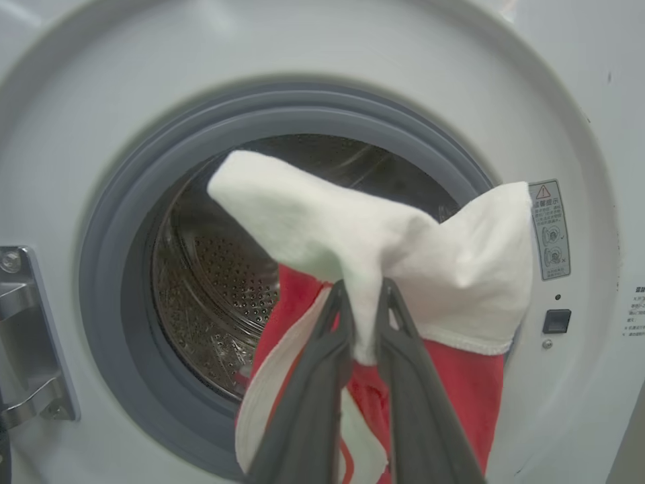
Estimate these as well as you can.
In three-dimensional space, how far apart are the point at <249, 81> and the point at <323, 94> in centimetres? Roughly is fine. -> About 4 cm.
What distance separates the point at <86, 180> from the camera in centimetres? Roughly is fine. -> About 21 cm.
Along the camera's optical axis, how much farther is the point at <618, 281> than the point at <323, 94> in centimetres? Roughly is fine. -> About 3 cm.
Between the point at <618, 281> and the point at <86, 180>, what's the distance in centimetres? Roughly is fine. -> About 37 cm.
